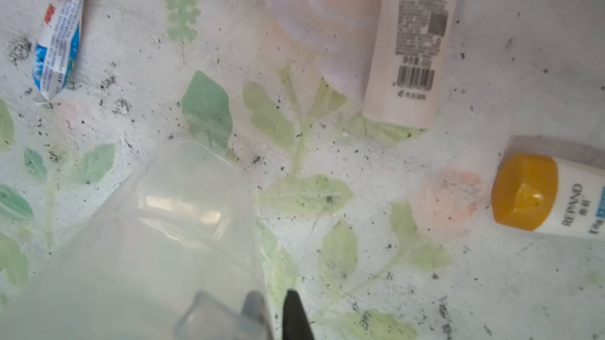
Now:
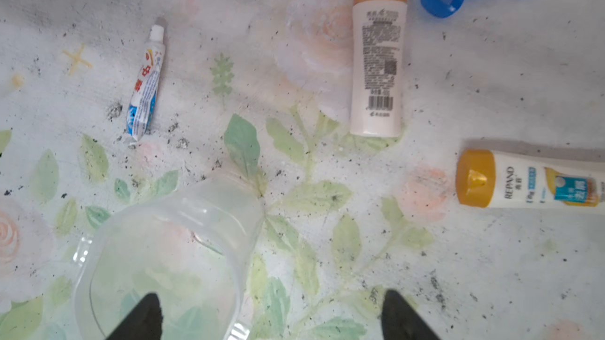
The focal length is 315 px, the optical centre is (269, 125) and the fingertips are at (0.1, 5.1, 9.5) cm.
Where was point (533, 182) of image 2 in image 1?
out of view
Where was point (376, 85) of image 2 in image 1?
[413, 50]
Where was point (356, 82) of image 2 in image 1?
[381, 41]
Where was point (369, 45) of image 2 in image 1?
out of view
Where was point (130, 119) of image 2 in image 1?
[37, 66]
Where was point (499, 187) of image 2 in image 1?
[557, 209]
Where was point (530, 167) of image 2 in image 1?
out of view
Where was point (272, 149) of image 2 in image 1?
[250, 126]
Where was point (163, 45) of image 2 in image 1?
out of view
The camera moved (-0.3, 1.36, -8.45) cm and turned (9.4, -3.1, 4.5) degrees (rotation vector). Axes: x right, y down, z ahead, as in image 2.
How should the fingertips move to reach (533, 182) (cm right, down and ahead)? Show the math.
In image 1: out of view, so can't triangulate
Estimated depth ≈ 24.1 cm
Right of the camera ≈ 20.2 cm
Down from the camera ≈ 4.0 cm
From the fingertips = (right, down, depth) − fingertips = (20.2, 4.0, 24.1) − (0.1, 5.1, 9.5) = (20.1, -1.1, 14.6) cm
Between the fingers? no
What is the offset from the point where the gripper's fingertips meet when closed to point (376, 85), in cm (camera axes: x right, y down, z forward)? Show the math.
In image 1: (413, 50)
Lens distortion: small
With the camera's turn undone = (413, 50) rotated by (-9.4, 3.1, -4.5) degrees = (425, 90)
Parallax in x = 425 − 376 = 49 px
Pixels from centre = 425 − 269 = 156 px
Depth = (focal length × move right − pixels from centre × move ahead) / parallax = (315 × (-0.3) − 156 × (-8.45)) / 49 = (-94.5 − (-1318.2)) / 49 = 1223.7 / 49 = 25.0 cm
Right of the camera ≈ 8.5 cm
Down from the camera ≈ -3.0 cm
From the fingertips = (right, down, depth) − fingertips = (8.5, -3.0, 25.0) − (0.1, 5.1, 9.5) = (8.4, -8.1, 15.5) cm
Between the fingers? no
